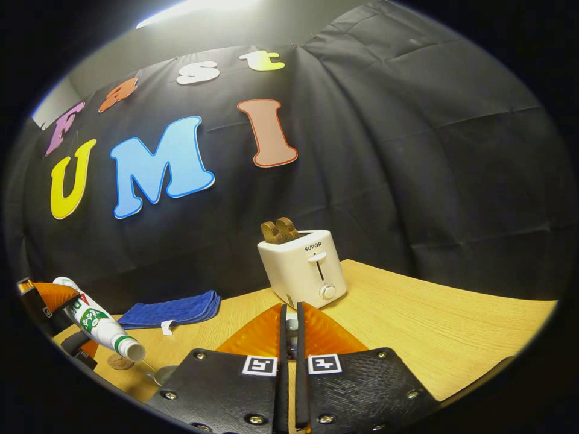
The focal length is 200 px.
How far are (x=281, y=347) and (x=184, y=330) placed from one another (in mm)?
415

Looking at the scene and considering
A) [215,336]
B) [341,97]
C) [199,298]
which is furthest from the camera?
[341,97]

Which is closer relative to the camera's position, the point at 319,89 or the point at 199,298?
the point at 199,298

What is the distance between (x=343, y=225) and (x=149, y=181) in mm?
633

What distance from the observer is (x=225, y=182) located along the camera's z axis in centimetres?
55.6

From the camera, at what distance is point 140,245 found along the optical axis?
1.466ft

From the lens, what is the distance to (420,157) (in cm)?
43.3

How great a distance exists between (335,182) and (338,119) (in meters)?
0.280

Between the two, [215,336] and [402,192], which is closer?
[215,336]

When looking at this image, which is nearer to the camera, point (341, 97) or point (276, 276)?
point (276, 276)

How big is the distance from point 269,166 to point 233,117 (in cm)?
24.8

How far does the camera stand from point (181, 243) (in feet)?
1.645

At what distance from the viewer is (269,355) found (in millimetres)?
68

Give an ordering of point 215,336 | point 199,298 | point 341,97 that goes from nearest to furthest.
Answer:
point 215,336, point 199,298, point 341,97

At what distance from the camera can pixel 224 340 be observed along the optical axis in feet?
0.908

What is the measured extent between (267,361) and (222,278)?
0.540 m

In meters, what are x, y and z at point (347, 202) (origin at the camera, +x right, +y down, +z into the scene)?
(0.188, -0.053, 0.613)

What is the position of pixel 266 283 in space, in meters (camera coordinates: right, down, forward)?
(-0.071, 0.240, 0.579)

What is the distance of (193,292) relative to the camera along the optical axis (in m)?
0.510

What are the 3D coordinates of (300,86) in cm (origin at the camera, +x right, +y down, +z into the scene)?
(5.4, -67.0, 68.8)

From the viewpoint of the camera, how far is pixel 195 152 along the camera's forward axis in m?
0.518

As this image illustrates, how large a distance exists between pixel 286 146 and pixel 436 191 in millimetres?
507

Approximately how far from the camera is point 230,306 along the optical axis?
0.456m
